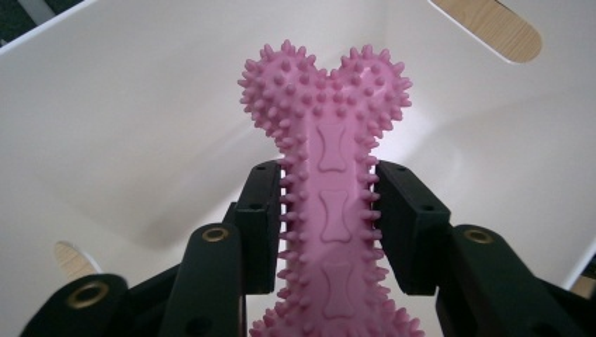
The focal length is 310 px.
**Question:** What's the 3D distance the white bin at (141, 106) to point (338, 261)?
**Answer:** 14.4 centimetres

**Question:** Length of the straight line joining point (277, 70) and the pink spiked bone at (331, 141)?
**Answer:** 2.6 centimetres

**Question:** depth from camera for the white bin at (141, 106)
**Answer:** 16.6 centimetres

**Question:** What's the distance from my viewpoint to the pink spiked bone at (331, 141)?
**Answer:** 8.4 centimetres

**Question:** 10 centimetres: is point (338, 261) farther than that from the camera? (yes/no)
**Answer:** No

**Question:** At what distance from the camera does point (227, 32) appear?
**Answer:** 17.6 centimetres

